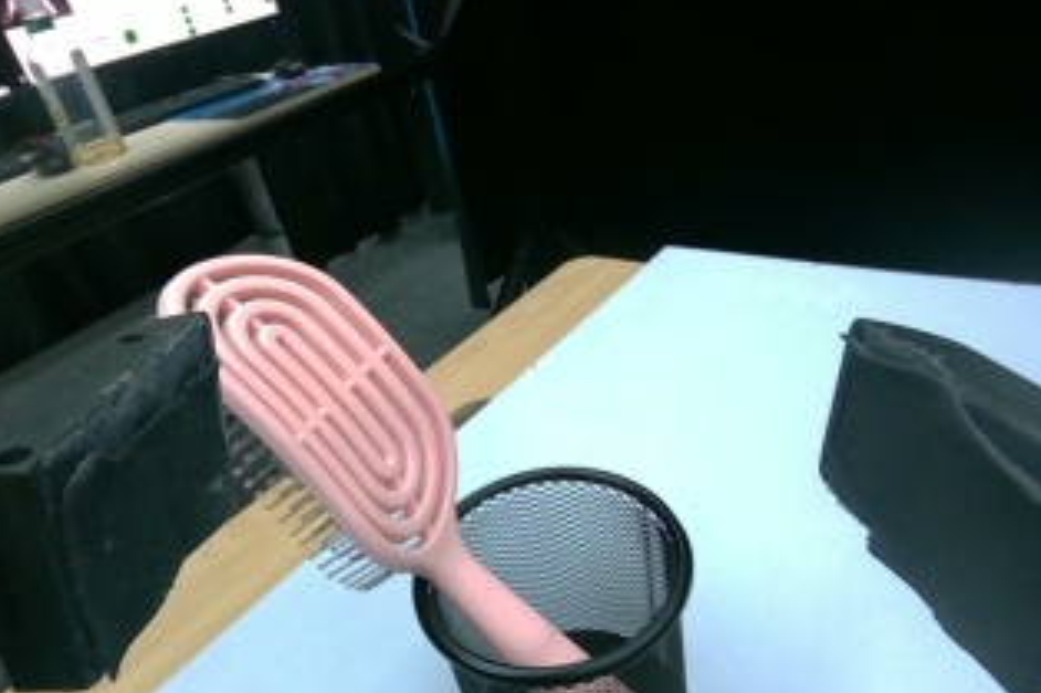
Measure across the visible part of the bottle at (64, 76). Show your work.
True size ≈ 7.9 cm
Edges: (40, 89), (88, 65)
Size in the image = √((88 − 40)² + (89 − 65)²) = 54 px
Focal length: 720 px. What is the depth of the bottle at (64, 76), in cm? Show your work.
Distance = focal length × true size / size in the image = 720 × 7.9 / 54 = 105.3 cm
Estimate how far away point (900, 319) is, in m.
0.463
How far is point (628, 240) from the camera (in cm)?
148.6
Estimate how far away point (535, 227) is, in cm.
154.1
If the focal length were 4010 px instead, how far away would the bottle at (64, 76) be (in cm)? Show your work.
Distance = focal length × true size / size in the image = 4010 × 7.9 / 54 = 586.6 cm
